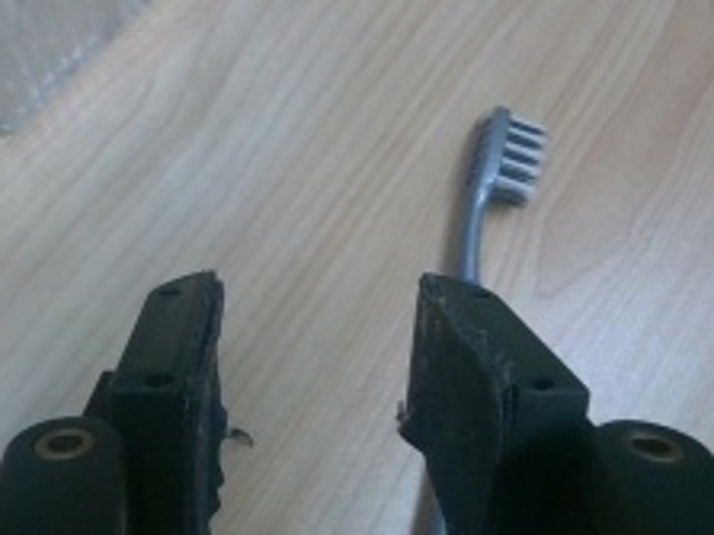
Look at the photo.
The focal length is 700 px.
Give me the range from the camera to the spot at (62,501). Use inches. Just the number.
2.3
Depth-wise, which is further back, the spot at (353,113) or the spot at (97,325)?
spot at (353,113)
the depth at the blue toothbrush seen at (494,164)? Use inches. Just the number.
8.0
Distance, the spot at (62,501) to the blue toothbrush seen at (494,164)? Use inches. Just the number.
6.5
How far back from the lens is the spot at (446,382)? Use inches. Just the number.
3.7
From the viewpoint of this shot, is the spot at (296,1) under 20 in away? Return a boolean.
True
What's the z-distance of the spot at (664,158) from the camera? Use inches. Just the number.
9.0
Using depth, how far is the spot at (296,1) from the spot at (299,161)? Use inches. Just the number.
2.2
